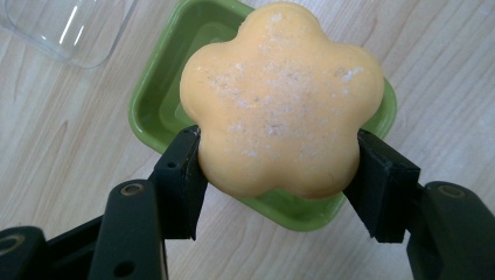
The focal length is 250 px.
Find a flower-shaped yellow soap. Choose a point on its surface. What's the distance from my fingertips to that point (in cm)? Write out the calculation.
Where the fingertips would meet: pixel (270, 154), depth ~ 11.2 cm
Flower-shaped yellow soap: pixel (283, 88), depth ~ 7.1 cm
Ahead = object depth - fingertip depth = 7.1 - 11.2 = -4.1 cm
Right of the fingertips ~ 0.0 cm
Down from the fingertips ~ -2.1 cm
Straight-line distance = sqrt(ahead**2 + right**2 + down**2) = sqrt((-4.1)**2 + 0.0**2 + (-2.1)**2) = 4.6 cm
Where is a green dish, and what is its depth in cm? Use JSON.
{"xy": [204, 20], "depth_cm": 13.2}
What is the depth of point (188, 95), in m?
0.08
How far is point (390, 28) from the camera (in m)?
0.15
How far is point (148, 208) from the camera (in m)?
0.06
